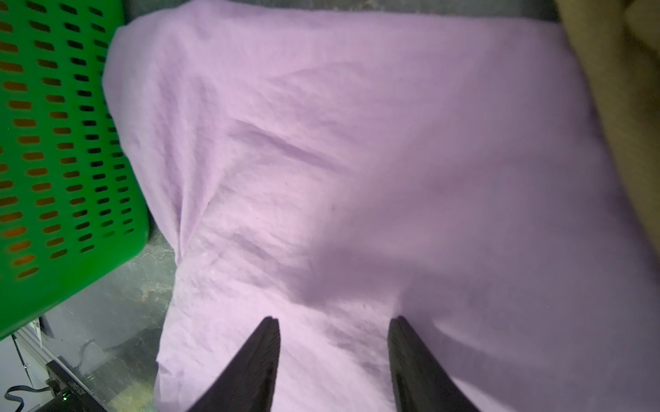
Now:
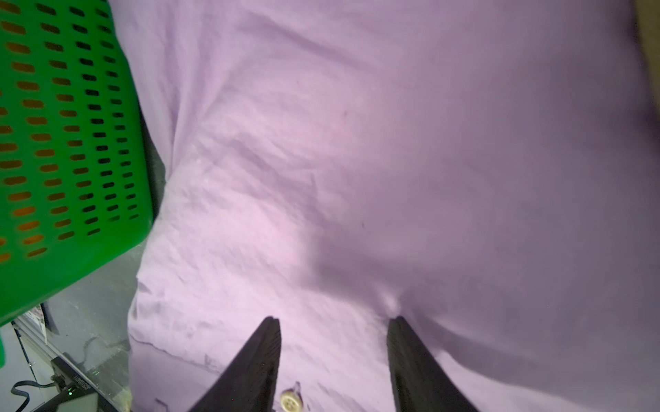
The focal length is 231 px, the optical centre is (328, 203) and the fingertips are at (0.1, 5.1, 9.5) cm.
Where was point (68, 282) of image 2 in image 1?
[65, 295]
